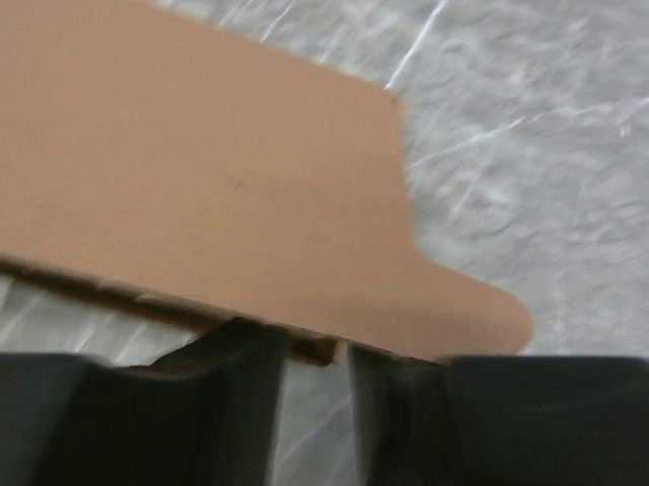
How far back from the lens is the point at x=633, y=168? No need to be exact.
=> 27 cm.
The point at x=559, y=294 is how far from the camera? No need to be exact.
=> 24 cm.
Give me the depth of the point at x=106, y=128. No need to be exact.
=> 13 cm.
